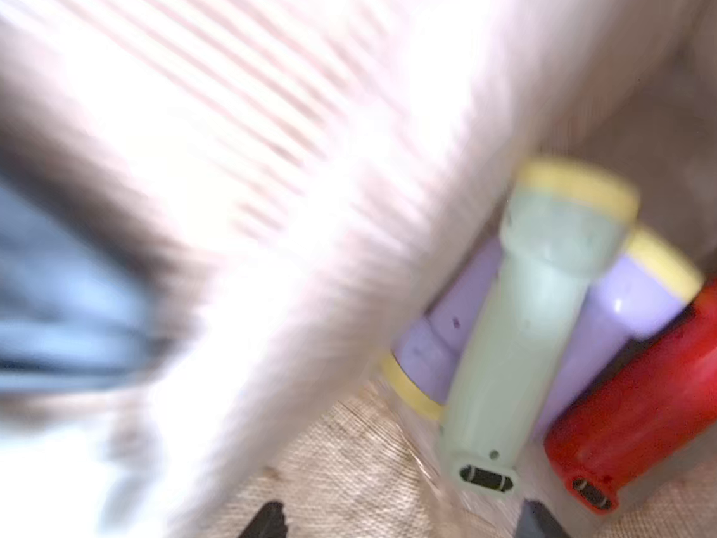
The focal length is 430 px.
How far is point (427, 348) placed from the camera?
0.206 metres

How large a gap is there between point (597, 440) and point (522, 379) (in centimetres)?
5.0

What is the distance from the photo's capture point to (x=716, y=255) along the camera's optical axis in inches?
7.14

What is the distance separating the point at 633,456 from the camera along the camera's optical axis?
0.534 ft

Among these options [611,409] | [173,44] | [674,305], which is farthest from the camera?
[611,409]

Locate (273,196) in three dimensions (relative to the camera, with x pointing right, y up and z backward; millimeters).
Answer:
(-12, 9, -63)

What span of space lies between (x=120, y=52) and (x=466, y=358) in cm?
14.8

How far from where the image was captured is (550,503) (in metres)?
0.186

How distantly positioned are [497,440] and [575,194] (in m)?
0.090

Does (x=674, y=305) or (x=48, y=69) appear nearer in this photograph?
(x=48, y=69)

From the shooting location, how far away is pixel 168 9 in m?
0.054

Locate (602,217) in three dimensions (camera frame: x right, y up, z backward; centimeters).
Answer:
(8.5, 1.7, -14.1)

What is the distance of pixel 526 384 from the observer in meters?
0.156

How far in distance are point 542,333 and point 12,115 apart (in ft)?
0.500

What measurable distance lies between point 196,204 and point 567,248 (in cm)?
12.8

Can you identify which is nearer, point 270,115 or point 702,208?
point 270,115

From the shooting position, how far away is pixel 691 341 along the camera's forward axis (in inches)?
6.14

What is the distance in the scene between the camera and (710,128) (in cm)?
18.7

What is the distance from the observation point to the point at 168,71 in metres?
0.055

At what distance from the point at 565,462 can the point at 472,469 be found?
0.154 ft

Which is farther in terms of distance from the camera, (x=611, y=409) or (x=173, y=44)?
(x=611, y=409)

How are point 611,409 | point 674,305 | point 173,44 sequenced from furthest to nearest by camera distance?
point 611,409
point 674,305
point 173,44

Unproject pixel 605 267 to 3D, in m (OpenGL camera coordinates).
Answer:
(0.091, 0.001, -0.148)
